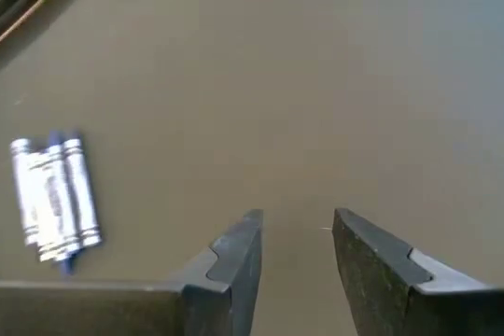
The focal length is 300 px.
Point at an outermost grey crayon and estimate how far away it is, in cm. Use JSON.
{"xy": [73, 145], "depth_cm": 22.1}
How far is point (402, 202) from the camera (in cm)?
19.5
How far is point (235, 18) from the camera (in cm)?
22.5
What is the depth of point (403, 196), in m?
0.196
